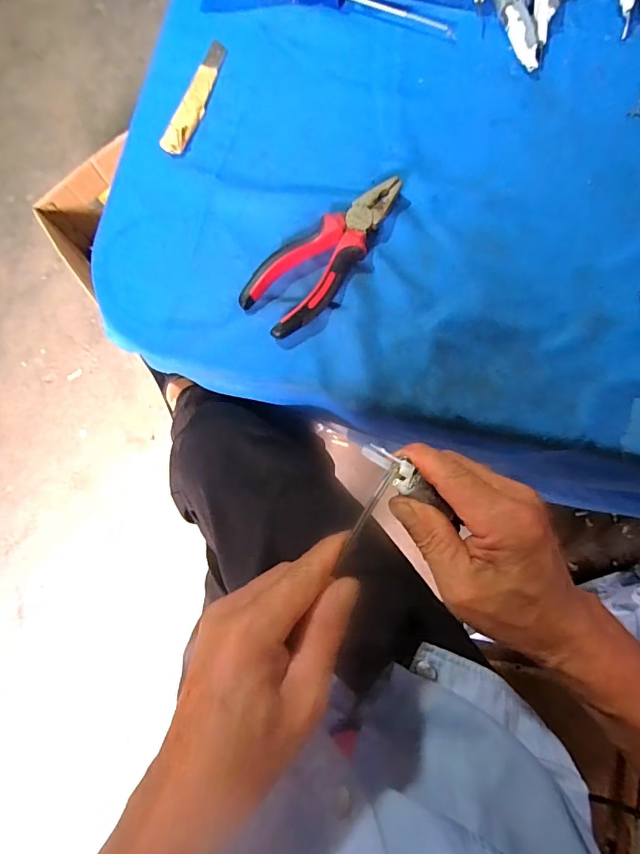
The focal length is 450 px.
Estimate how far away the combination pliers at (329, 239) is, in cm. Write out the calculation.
Edges: (246, 311), (399, 176)
Actual size parallel to the image plane ≈ 16.2 cm
Size in the image = √((399 - 246)² + (311 - 176)²) = 204 px
Depth = focal length × actual size / size in the image = 450 × 16.2 / 204 = 35.7 cm
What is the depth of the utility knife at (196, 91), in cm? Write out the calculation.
Edges: (224, 47), (167, 154)
Actual size parallel to the image plane ≈ 10.8 cm
Size in the image = √((224 - 167)² + (154 - 47)²) = 121 px
Depth = focal length × actual size / size in the image = 450 × 10.8 / 121 = 40.2 cm
